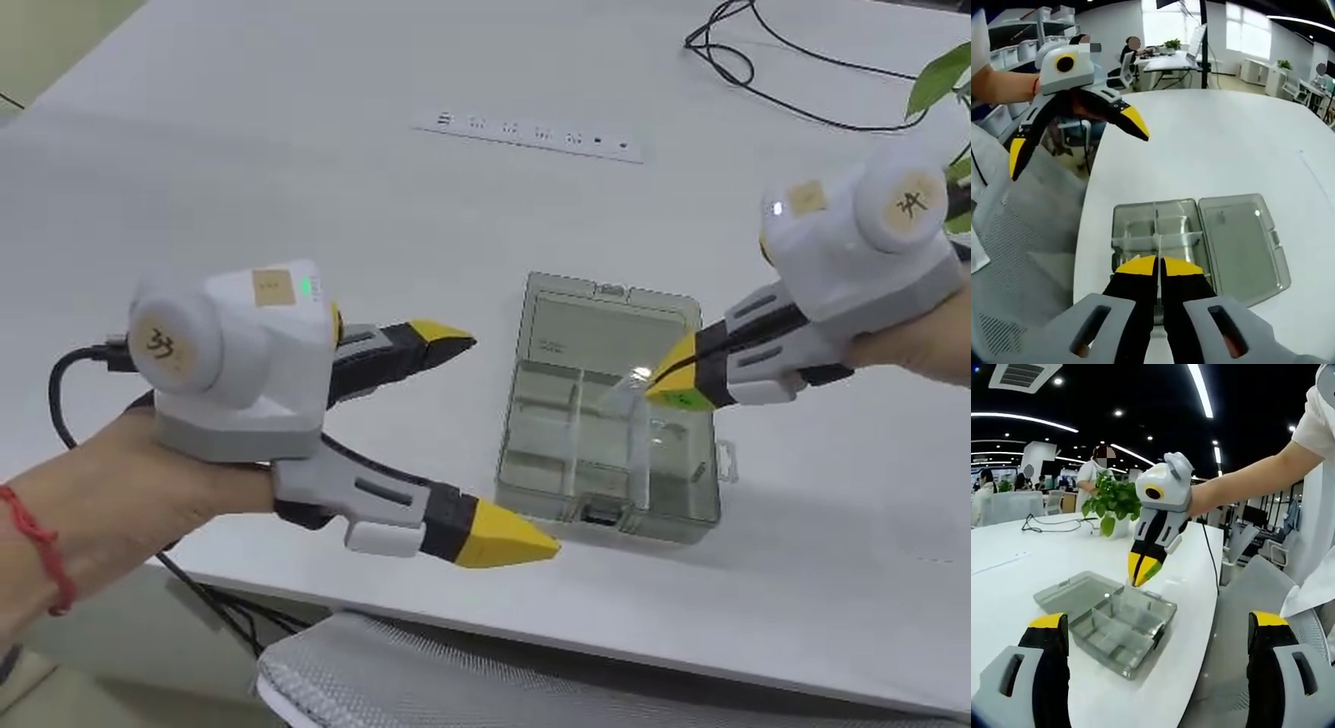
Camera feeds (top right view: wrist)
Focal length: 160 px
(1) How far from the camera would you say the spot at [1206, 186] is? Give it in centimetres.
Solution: about 28 centimetres
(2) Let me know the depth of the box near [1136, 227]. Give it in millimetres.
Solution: about 244 millimetres
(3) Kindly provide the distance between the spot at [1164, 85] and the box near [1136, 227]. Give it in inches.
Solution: about 120 inches
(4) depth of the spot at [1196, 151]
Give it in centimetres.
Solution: about 35 centimetres
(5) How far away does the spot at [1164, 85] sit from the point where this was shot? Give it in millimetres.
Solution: about 2620 millimetres
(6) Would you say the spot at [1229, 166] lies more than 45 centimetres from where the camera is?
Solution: nope
